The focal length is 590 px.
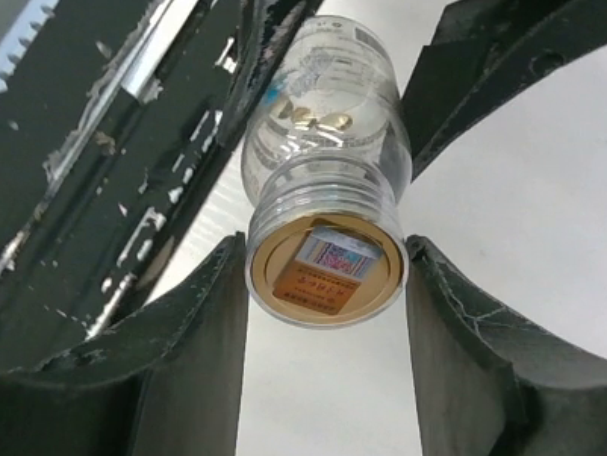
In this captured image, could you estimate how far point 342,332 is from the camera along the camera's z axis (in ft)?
1.076

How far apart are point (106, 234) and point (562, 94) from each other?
0.274 m

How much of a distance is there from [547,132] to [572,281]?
0.088 meters

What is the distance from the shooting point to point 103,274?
321mm

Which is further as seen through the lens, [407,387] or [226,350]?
[226,350]

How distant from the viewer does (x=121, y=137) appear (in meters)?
0.326

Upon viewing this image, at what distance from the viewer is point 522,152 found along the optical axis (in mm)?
339

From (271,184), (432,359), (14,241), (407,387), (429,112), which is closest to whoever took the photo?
(407,387)

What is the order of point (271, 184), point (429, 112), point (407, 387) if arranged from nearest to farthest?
point (407, 387) < point (271, 184) < point (429, 112)

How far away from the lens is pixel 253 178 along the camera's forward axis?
6.56 inches

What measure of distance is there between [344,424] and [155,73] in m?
0.218

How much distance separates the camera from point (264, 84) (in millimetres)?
168

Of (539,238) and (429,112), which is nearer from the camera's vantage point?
(429,112)

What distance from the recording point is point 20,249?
319 millimetres

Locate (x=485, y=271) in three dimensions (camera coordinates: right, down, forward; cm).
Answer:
(10.3, 2.5, 33.4)

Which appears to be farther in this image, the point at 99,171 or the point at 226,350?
the point at 99,171

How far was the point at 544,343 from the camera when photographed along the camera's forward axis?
0.078m

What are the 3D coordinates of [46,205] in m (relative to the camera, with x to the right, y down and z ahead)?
(-0.136, -0.013, 0.320)

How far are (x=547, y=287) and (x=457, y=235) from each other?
0.060 metres

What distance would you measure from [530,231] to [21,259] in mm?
280

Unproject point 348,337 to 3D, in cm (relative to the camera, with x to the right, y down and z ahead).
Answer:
(2.5, 5.9, 32.7)

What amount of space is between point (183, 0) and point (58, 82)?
0.082 m

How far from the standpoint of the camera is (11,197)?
12.53 inches
